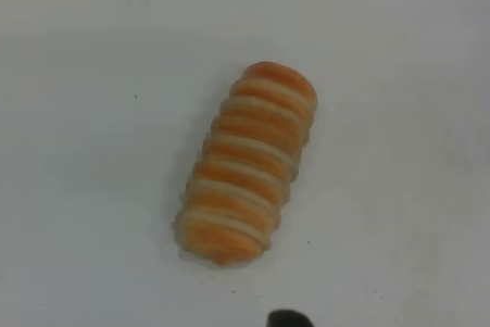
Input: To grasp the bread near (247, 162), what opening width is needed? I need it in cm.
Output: around 5.9cm
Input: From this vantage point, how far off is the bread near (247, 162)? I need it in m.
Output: around 0.383m
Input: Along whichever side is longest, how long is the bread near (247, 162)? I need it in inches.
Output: around 5.1in
